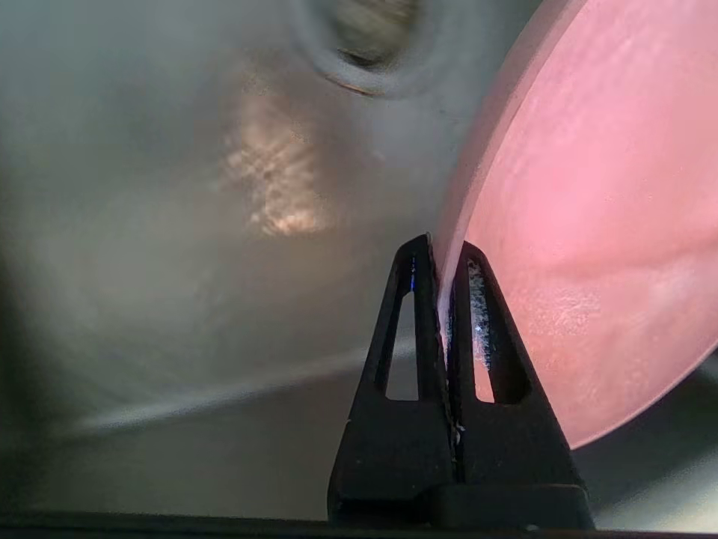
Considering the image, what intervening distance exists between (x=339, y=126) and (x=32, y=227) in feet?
0.636

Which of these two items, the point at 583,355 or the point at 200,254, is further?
the point at 200,254

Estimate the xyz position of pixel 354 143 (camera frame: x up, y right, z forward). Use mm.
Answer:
(90, -2, 348)

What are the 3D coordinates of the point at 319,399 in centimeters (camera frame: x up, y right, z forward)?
(-9.6, -2.8, 36.2)

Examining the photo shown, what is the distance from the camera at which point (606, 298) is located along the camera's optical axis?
0.201 m

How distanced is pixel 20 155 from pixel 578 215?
0.278 metres

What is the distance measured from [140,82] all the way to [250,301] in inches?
6.02

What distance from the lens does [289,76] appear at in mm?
313

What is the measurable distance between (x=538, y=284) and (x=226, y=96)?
0.219 m

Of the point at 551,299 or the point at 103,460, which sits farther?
the point at 103,460

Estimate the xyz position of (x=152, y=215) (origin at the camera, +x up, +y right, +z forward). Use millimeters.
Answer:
(33, -125, 306)

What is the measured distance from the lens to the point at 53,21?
25.4 cm

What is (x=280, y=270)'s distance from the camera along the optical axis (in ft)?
1.167

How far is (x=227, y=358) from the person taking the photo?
0.357m

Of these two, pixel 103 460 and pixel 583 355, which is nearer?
pixel 583 355

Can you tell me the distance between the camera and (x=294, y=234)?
1.152ft

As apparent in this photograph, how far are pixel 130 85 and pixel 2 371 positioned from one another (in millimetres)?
178

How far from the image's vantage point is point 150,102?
0.284 m

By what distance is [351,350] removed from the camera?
388 millimetres

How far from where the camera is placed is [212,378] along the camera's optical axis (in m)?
0.356

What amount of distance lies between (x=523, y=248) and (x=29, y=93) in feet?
0.845
